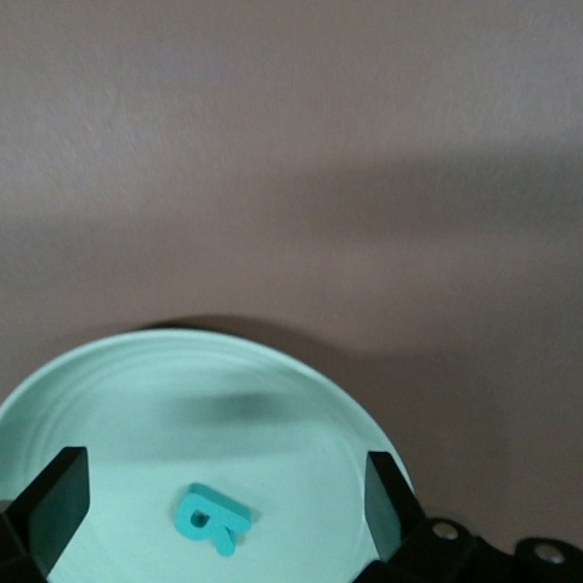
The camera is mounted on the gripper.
> Please report the left/right offset of the green plate at 108,413 from the gripper.
Options: left 5.9 cm | right 5.9 cm
left 5.9 cm
> If the end effector travels 3 cm straight along where it's pointed, does it stop short of the green plate at 108,413?
Options: No | Yes
Yes
> Identify whether the teal letter at 211,519 is left or right of the gripper in the image.
Options: left | right
left
> Measured only along the gripper's pointing direction, how far away from the fingertips is the teal letter at 211,519?
Options: 5.0 cm | 3.1 cm
5.0 cm
